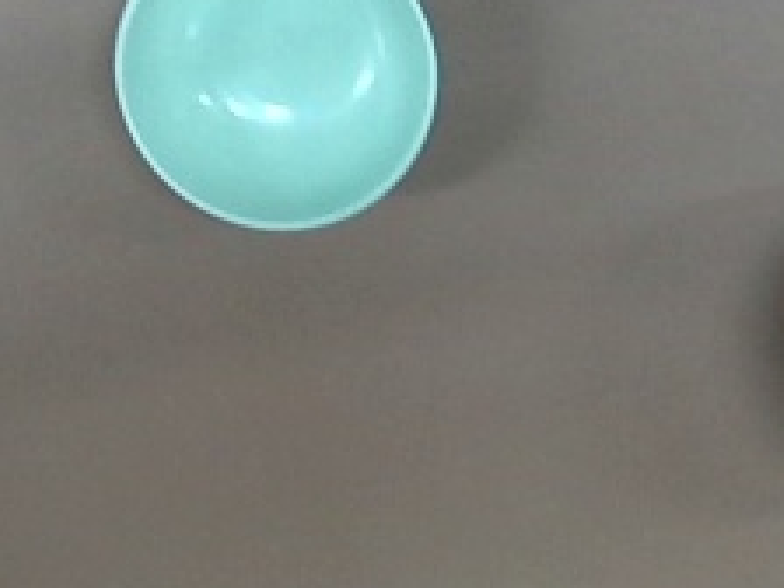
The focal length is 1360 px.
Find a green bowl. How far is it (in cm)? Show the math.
Position in the image: (274, 43)
Opposite edges: (117, 71), (435, 71)
Size in the image = 435 - 117 = 318 px
Real size ≈ 13.6 cm
Distance = focal length * real size / size in the image = 1360 * 13.6 / 318 = 58.2 cm
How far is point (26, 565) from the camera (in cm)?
71.6
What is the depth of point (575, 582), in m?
0.716
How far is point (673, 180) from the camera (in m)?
0.634
